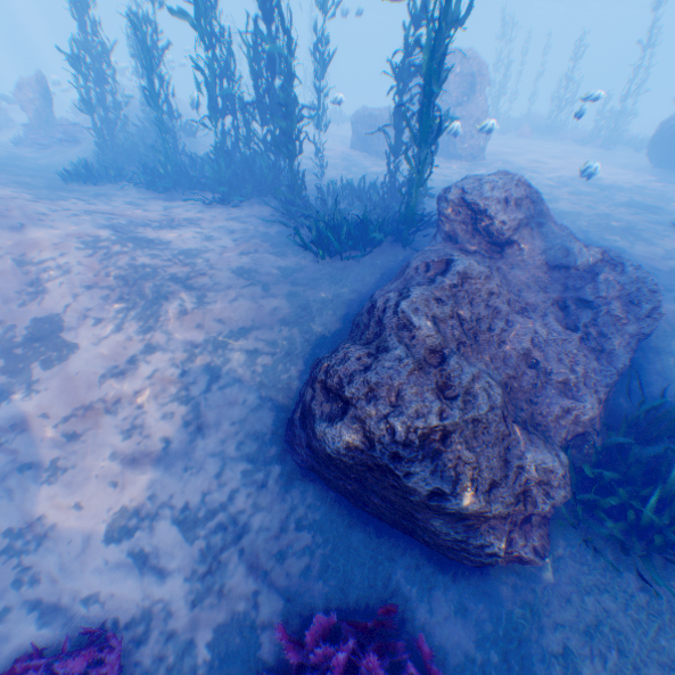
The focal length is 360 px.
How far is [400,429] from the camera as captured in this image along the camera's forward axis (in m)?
3.84

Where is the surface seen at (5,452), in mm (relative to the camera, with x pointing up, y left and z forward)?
(-1560, 4521, 4901)

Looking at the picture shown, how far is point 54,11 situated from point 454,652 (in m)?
122

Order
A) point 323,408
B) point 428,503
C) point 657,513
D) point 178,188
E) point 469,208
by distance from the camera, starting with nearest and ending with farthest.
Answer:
point 428,503, point 323,408, point 657,513, point 469,208, point 178,188

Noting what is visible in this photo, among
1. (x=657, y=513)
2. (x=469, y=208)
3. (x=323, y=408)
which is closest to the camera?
(x=323, y=408)

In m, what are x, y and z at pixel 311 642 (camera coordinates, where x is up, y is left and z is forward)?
(-3.15, 0.27, 3.76)

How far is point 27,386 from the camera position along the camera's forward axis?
5.47 metres

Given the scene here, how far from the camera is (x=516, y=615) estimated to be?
4047mm

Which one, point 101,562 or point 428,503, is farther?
point 101,562

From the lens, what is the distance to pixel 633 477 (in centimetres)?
492

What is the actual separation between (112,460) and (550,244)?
307 inches

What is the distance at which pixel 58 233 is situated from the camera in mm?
7225

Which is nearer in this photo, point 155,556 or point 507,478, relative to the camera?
point 507,478

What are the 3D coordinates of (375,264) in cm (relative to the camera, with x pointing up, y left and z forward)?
(158, -81, 789)

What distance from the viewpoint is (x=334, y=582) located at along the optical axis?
14.6 feet

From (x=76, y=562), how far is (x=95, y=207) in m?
8.21

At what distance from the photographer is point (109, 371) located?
18.6 ft

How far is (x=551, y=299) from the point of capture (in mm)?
6017

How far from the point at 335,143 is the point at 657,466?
21.3m

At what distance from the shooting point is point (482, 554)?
160 inches

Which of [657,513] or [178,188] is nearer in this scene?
[657,513]

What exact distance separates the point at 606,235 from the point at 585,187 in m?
5.84

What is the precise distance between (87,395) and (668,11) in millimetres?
90484
